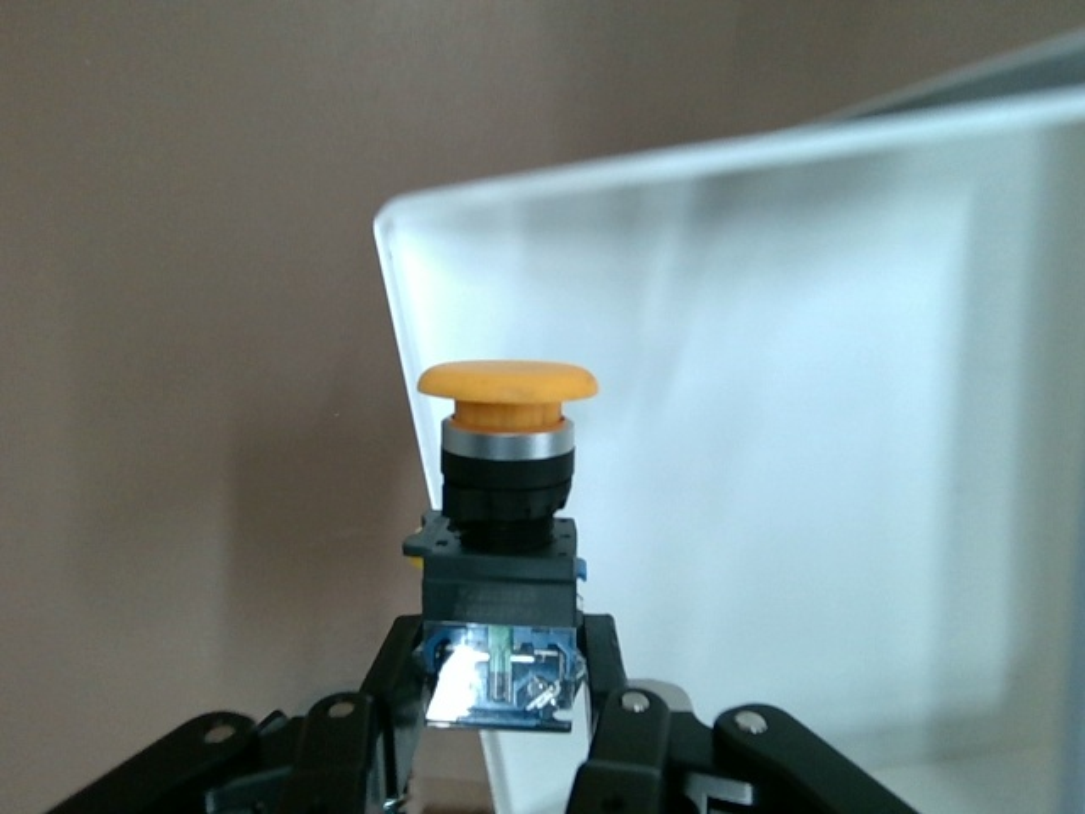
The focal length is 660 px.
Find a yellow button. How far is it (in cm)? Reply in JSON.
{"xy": [502, 397], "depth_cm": 13.4}
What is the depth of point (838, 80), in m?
0.39
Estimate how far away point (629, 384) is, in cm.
28.4
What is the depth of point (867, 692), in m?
0.32
